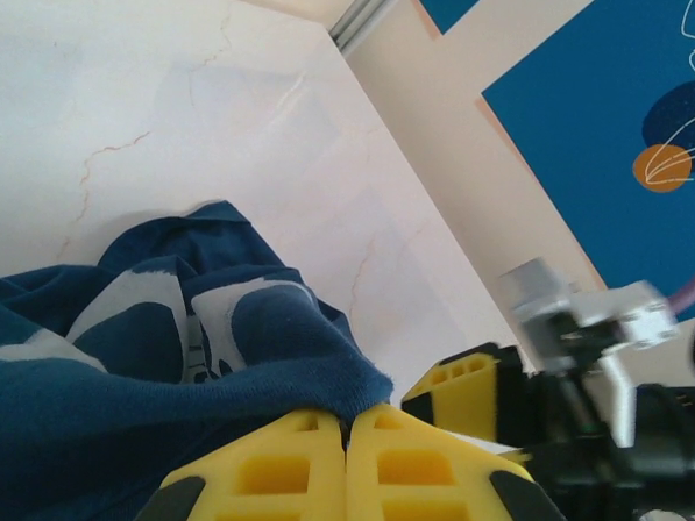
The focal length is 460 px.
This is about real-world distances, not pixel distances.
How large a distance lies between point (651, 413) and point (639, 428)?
0.011 m

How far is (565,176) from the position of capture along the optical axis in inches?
25.42

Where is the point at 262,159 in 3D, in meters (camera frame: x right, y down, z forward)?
(-0.089, -0.105, 0.475)

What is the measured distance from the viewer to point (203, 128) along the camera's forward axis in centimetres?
43.9

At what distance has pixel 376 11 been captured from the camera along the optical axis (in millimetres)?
742

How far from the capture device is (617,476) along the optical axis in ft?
0.627

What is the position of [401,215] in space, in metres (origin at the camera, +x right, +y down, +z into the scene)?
(0.071, -0.060, 0.609)

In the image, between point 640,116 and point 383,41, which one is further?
point 383,41

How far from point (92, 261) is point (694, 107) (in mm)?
665

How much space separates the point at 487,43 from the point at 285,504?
73.5cm

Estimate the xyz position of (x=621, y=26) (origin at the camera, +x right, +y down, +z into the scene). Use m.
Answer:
(0.345, -0.296, 0.573)

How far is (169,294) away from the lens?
27.6 centimetres

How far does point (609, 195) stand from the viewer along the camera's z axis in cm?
61.9

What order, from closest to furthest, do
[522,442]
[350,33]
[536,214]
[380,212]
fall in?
1. [522,442]
2. [380,212]
3. [536,214]
4. [350,33]

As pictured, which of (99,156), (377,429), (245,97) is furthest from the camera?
(245,97)

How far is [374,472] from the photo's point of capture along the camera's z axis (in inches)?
2.56

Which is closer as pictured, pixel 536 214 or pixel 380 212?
pixel 380 212

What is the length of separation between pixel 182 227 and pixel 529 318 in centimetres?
26.4

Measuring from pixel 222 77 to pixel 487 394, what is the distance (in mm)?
423

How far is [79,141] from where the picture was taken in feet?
1.125

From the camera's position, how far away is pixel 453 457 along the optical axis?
0.226 ft

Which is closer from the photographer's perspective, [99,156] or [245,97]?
[99,156]

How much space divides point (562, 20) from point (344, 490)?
712 mm
